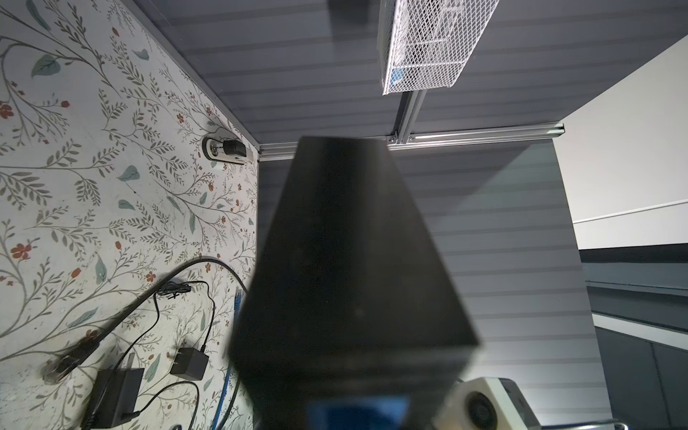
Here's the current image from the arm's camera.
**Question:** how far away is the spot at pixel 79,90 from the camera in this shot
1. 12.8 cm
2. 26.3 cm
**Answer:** 2

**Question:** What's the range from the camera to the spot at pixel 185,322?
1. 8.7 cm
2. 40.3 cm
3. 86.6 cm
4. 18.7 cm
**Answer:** 2

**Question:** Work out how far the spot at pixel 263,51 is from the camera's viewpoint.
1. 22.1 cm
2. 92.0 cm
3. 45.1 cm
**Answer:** 3

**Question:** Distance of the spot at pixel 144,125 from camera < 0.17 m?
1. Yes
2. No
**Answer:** 2

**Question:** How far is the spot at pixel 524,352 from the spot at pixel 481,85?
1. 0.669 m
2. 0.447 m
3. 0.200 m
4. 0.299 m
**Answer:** 1

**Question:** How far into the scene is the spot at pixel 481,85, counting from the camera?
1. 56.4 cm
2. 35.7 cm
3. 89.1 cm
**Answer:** 1

